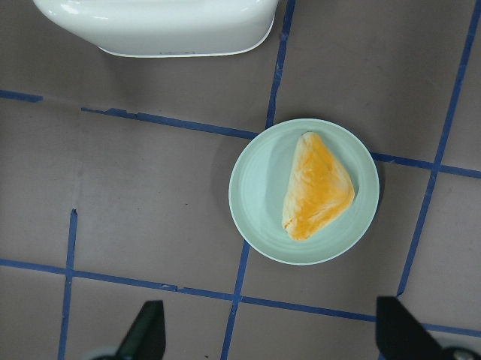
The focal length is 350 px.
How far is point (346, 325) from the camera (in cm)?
52.6
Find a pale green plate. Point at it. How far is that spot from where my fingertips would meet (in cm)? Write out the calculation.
Where the fingertips would meet: at (268, 308), depth ≈ 16.0 cm
Pale green plate: at (259, 179), depth ≈ 47.6 cm
Ahead = object depth − fingertip depth = 47.6 − 16.0 = 31.6 cm
Right of the fingertips ≈ 0.9 cm
Down from the fingertips ≈ -5.7 cm
Distance = √(ahead² + right² + down²) = √(31.6² + 0.9² + (-5.7)²) = 32.1 cm
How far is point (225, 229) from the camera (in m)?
0.50
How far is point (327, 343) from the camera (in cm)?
53.2
